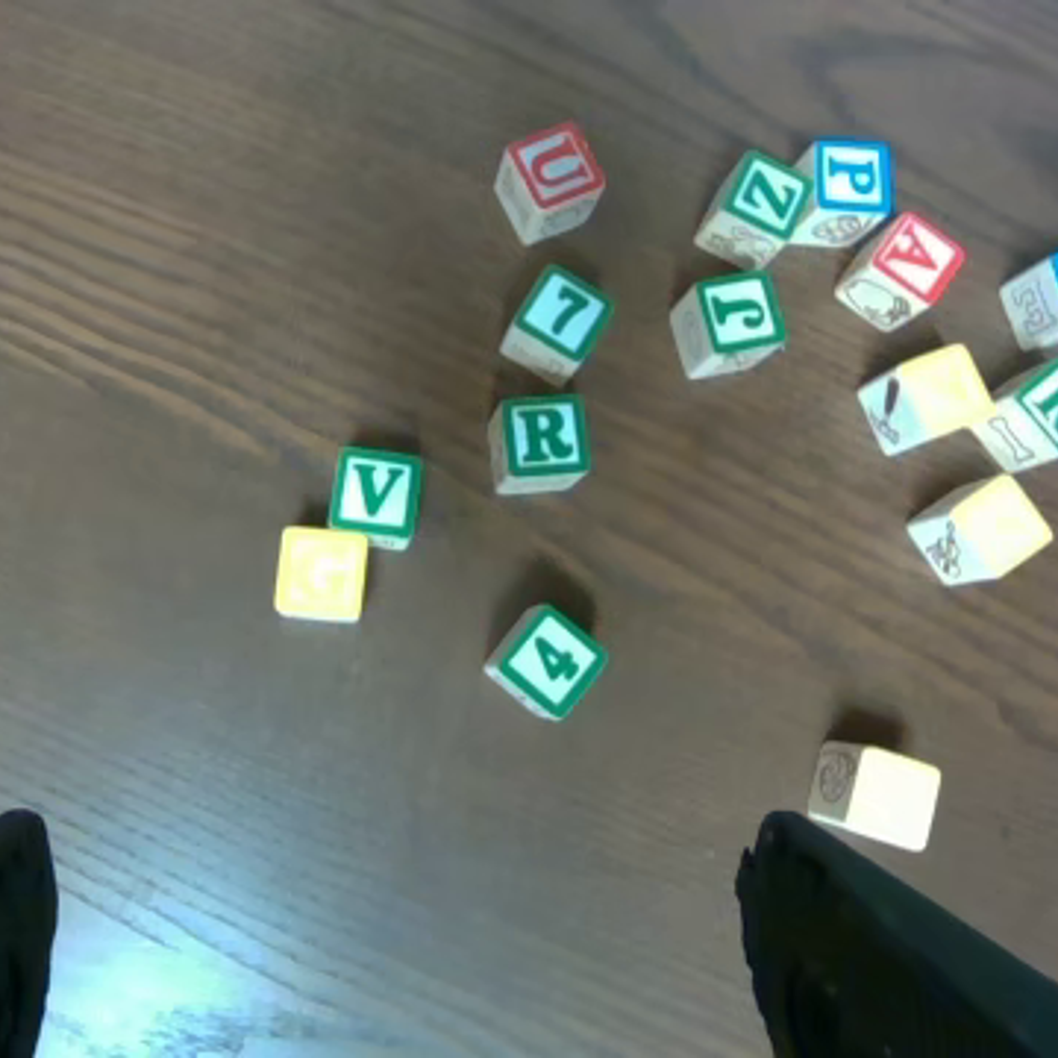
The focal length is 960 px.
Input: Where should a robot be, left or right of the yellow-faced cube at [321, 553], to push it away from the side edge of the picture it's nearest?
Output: left
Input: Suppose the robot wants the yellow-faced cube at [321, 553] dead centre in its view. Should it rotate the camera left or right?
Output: left
